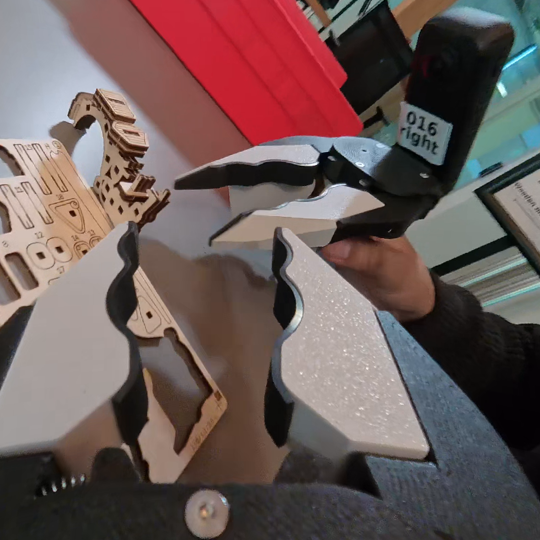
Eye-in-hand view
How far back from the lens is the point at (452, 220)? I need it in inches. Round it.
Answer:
~121 inches
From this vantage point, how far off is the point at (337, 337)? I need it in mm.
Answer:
~88 millimeters
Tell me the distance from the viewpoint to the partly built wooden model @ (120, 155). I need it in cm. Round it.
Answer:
~17 centimeters
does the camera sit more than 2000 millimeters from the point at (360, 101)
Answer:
yes
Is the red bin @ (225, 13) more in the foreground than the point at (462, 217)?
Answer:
yes
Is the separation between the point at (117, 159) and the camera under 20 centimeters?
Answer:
yes
